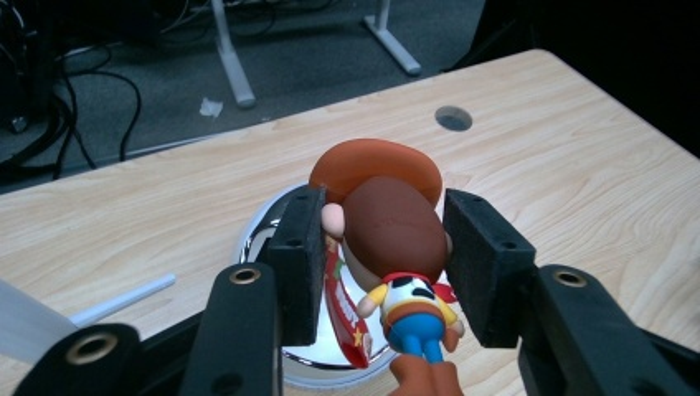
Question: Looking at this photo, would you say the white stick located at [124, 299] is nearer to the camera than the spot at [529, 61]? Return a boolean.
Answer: True

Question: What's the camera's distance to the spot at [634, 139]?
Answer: I'd say 46.8 cm.

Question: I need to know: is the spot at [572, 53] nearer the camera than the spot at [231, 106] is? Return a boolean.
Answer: True

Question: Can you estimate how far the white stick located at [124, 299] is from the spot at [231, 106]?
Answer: It comes to 133.8 cm.

